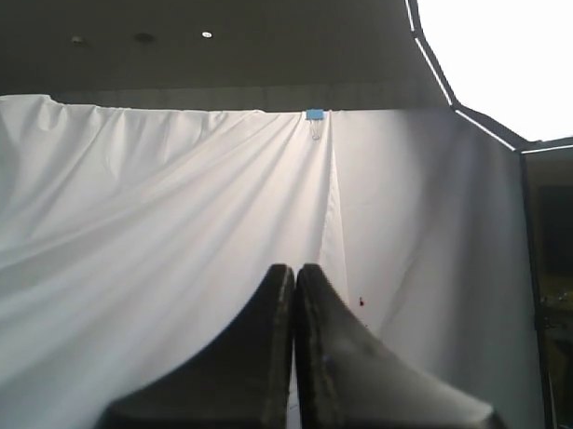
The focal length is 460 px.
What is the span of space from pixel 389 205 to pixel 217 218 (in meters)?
0.482

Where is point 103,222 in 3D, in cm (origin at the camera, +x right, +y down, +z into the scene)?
(-48.8, 2.2, 123.9)

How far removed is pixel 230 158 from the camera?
1.276 m

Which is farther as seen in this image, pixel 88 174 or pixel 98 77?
pixel 98 77

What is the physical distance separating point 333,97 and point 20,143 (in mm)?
3391

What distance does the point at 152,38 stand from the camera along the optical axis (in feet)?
11.995

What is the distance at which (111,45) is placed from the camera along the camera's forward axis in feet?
12.348

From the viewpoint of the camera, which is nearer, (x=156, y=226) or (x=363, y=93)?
(x=156, y=226)

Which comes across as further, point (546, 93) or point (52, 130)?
point (52, 130)

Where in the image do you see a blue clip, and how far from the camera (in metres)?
(315, 114), 1.291 metres

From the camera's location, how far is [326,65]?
3.944 metres

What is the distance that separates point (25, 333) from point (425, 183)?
1.142 metres

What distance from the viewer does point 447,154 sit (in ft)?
4.280

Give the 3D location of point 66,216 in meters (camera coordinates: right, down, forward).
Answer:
(-0.589, 0.004, 1.244)

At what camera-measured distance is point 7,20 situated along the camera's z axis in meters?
3.499

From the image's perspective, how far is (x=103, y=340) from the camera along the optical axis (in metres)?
1.225

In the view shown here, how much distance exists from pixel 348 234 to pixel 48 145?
0.880m

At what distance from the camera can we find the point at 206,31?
3.534 metres
